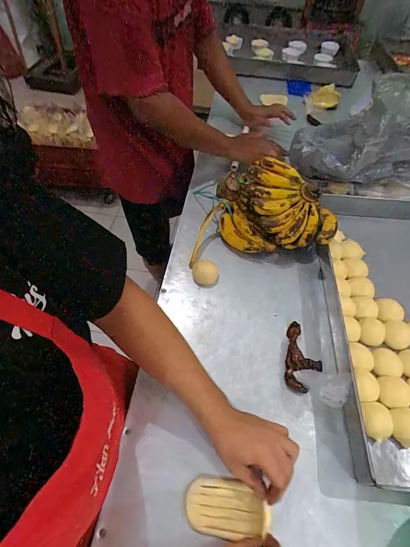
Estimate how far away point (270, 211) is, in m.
0.64
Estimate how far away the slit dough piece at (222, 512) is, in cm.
42.0
